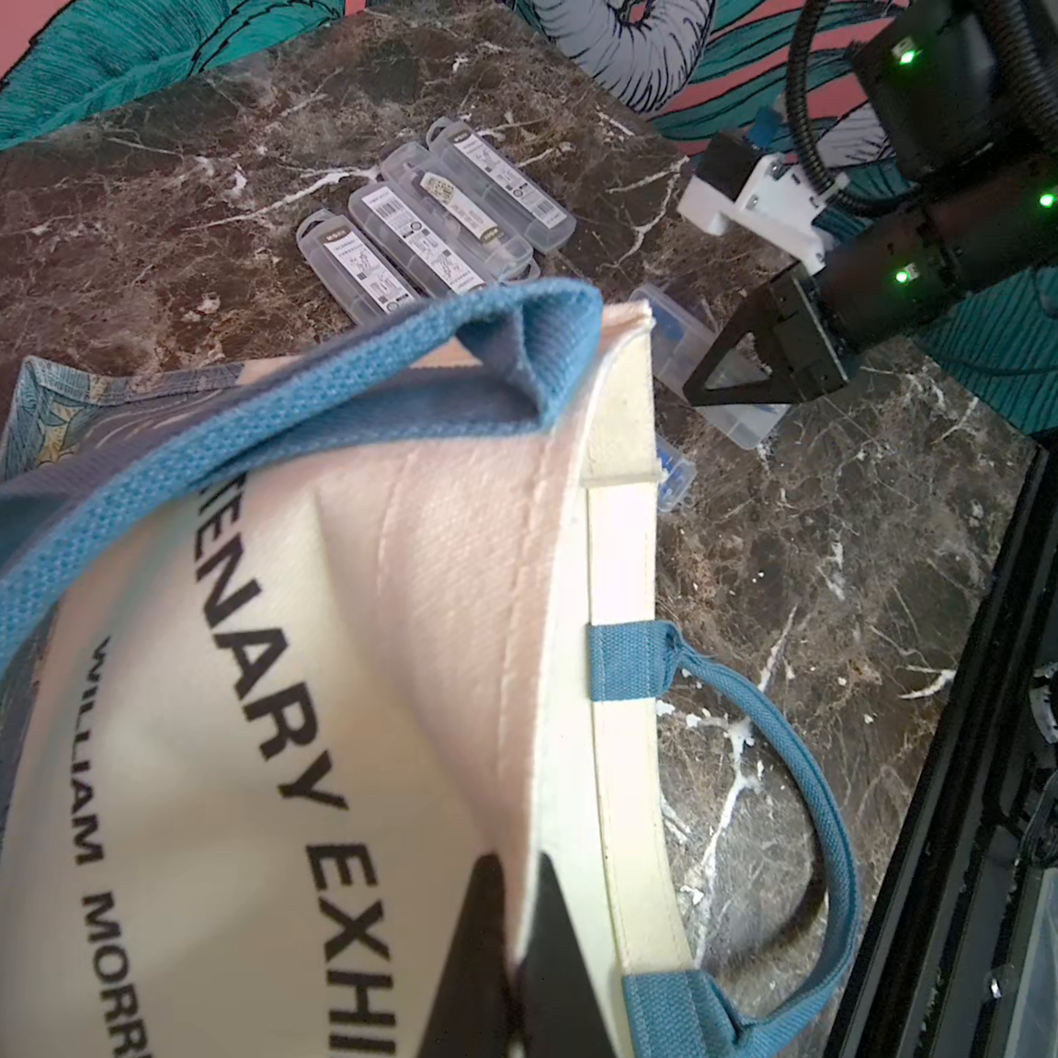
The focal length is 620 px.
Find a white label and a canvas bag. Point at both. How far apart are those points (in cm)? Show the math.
White label: at (483, 154), depth ≈ 50.7 cm
Canvas bag: at (476, 480), depth ≈ 10.1 cm
Offset in the image plane ≈ 28.3 cm
Depth offset = 50.7 - 10.1 = 40.6 cm
Distance = √(offset in the image plane² + depth offset²) = √(28.3² + 40.6²) = 49.5 cm
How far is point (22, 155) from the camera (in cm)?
42.0
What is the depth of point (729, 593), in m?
0.420
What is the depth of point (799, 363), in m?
0.336
